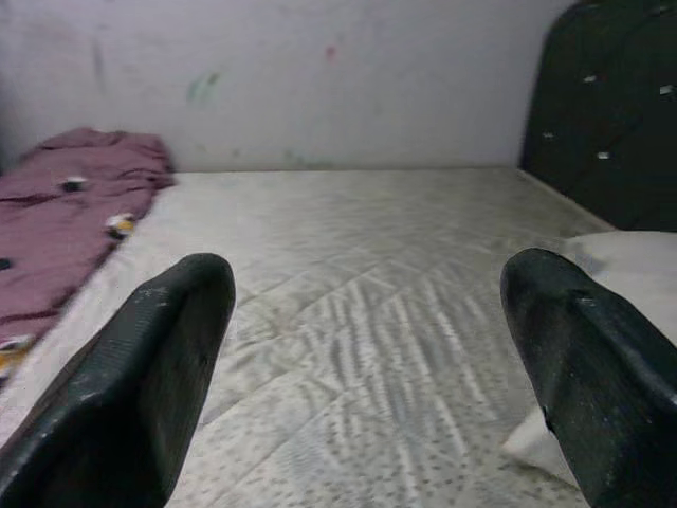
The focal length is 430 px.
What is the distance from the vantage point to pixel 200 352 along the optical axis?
84 mm

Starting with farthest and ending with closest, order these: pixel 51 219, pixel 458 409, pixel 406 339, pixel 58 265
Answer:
pixel 51 219, pixel 58 265, pixel 406 339, pixel 458 409

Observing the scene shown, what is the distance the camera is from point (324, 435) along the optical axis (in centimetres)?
55.0

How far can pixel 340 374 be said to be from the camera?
0.644m

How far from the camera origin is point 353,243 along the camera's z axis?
3.326ft

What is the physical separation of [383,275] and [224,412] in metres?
0.433

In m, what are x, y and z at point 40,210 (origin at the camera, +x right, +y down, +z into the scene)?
(-0.757, -0.110, 1.084)

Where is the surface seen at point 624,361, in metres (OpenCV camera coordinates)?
(0.041, 0.016, 0.062)

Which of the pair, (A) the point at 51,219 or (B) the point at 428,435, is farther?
(A) the point at 51,219

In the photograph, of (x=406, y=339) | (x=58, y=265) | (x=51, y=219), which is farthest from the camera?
(x=51, y=219)

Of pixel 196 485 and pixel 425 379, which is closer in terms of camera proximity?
pixel 196 485

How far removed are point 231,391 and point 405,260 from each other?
1.597ft

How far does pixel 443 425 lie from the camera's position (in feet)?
1.851

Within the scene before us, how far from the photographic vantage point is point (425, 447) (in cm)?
53.6

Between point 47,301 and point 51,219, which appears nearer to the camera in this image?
point 47,301

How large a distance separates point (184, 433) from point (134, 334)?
0.024 m

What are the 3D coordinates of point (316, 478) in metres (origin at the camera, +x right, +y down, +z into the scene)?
(-0.027, 0.261, 0.497)

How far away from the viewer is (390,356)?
681 mm

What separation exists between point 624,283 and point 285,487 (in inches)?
21.23

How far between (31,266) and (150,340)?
1.005 metres

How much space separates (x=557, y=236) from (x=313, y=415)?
2.660ft

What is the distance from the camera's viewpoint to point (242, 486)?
489 mm

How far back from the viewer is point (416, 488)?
1.603ft
